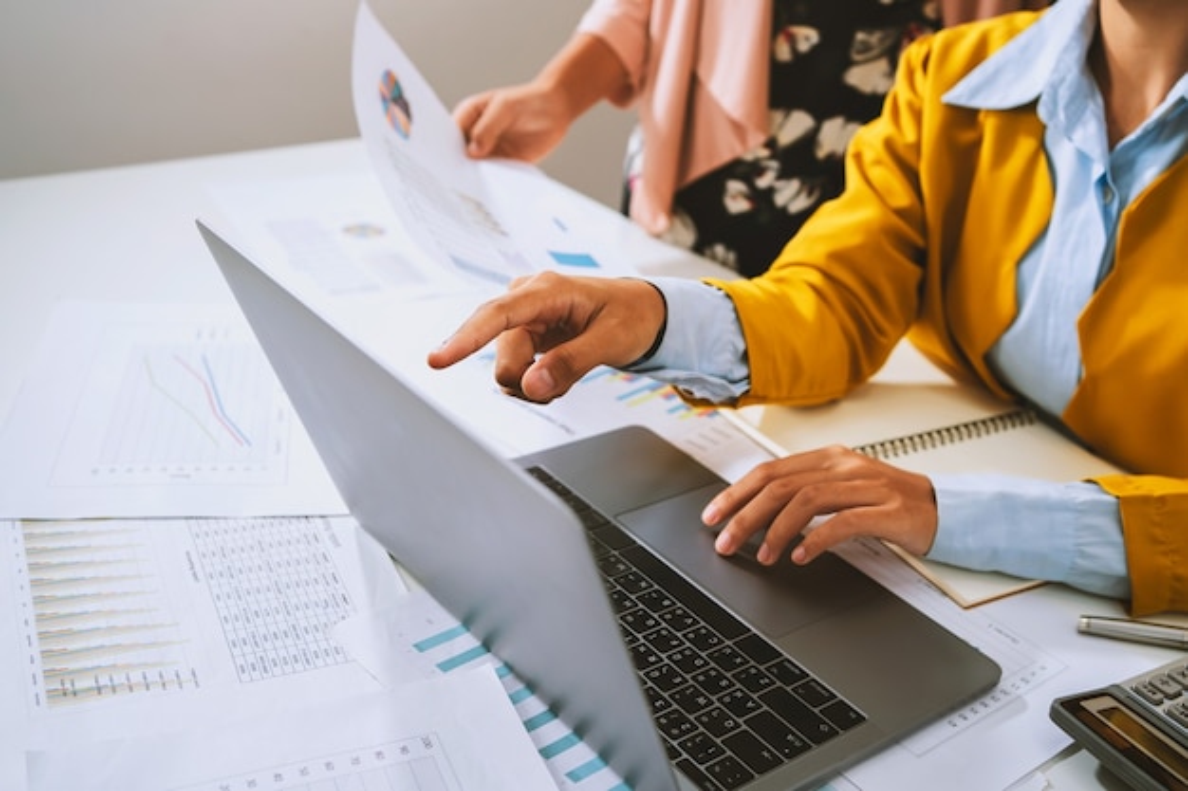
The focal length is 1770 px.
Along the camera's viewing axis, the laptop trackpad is 90 cm out.
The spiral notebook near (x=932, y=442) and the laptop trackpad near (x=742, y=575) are 20 cm apart.
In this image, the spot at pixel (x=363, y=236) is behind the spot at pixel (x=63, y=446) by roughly 29 cm.
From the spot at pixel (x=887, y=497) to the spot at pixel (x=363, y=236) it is 48 cm.
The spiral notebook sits 105 cm from the camera.
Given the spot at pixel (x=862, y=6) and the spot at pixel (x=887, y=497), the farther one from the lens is the spot at pixel (x=862, y=6).
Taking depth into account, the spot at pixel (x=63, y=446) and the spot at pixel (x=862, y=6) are 68 cm apart.
